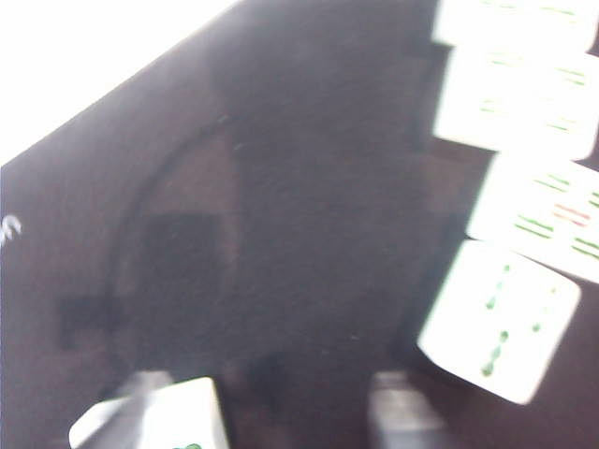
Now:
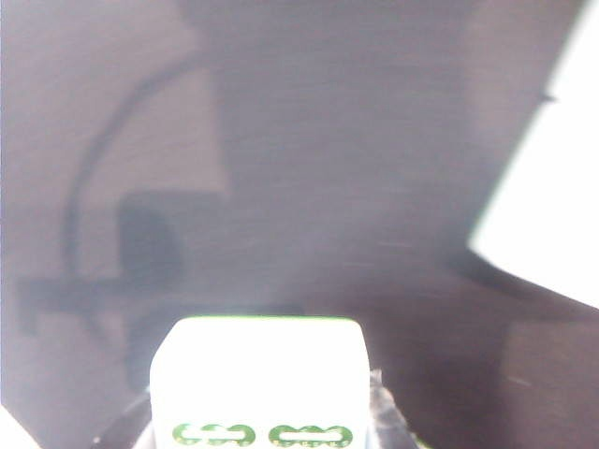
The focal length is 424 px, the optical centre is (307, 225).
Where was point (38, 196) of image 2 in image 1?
[72, 289]
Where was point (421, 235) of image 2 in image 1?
[370, 330]
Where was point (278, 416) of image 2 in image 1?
out of view
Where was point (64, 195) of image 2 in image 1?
[93, 288]
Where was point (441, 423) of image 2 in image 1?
out of view
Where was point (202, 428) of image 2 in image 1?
out of view
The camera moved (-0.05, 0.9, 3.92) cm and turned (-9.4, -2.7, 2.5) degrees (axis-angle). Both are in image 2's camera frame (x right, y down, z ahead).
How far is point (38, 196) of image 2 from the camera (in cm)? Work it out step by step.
Match in image 1: (72, 289)
Lens distortion: small
With the camera's turn undone = (72, 289) rotated by (9.4, 2.7, -2.5) degrees = (102, 228)
Parallax in x = 102 - 38 = 64 px
Pixels from centre = 102 - 307 = -205 px
Depth = (focal length * move right - pixels from centre * move ahead) / parallax = (424 * (-0.05) - (-205) * 3.92) / 64 = (-21.2 - (-803.6)) / 64 = 782.4 / 64 = 12.2 cm
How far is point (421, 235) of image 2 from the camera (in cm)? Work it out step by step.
Match in image 1: (370, 330)
Lens distortion: small
With the camera's turn undone = (370, 330) rotated by (9.4, 2.7, -2.5) degrees = (392, 256)
Parallax in x = 392 - 421 = -29 px
Pixels from centre = 392 - 307 = 85 px
Depth = (focal length * move right - pixels from centre * move ahead) / parallax = (424 * (-0.05) - 85 * 3.92) / (-29) = (-21.2 - 333.2) / (-29) = -354.4 / (-29) = 12.2 cm
